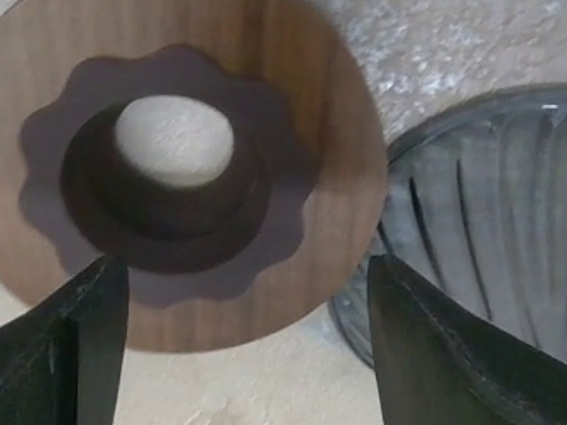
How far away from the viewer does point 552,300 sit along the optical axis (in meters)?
0.21

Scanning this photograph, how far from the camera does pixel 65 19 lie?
14.3 cm

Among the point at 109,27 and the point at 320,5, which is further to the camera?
the point at 320,5

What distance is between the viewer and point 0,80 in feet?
0.49

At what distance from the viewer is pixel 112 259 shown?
13.8 centimetres

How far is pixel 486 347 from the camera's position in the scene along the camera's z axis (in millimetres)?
95

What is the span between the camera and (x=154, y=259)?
178mm

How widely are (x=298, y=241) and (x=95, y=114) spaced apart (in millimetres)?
55

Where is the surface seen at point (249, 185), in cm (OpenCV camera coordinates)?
(-0.8, -0.7, 17.6)

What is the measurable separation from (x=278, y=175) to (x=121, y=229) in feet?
0.14

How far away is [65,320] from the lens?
0.10 metres

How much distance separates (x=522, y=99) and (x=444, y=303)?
88 mm

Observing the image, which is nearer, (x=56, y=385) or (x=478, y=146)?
(x=56, y=385)

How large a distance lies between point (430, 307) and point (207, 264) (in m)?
0.08

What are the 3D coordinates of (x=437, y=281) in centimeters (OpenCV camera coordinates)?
(4.3, 1.9, 20.9)

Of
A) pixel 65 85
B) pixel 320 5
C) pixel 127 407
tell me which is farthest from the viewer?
pixel 127 407

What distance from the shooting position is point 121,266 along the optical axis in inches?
5.46

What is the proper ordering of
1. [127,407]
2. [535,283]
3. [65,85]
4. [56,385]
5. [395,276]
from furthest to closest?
[127,407] → [535,283] → [65,85] → [395,276] → [56,385]

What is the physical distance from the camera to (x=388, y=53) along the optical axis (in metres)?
0.18

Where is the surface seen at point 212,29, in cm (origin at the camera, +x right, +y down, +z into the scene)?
(-1.4, -3.6, 14.5)

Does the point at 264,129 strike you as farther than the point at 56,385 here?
Yes

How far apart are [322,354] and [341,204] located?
0.08 metres

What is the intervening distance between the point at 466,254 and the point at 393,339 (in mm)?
84
